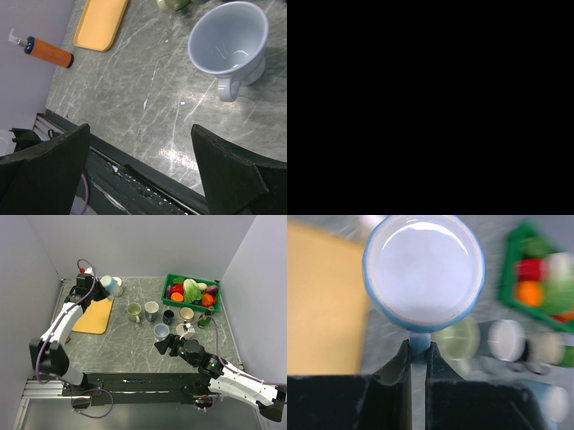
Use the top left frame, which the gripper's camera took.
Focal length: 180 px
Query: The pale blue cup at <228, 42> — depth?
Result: Approx. 244 mm
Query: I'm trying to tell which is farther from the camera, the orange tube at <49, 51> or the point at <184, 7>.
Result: The orange tube at <49, 51>
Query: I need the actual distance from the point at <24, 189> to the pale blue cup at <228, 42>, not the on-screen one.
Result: Approx. 268 mm
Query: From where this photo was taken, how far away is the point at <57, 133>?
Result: Approx. 578 mm
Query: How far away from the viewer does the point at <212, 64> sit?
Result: Approx. 233 mm
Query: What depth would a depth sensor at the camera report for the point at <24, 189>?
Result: Approx. 72 mm
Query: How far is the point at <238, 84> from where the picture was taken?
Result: Approx. 221 mm
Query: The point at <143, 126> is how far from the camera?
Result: Approx. 368 mm
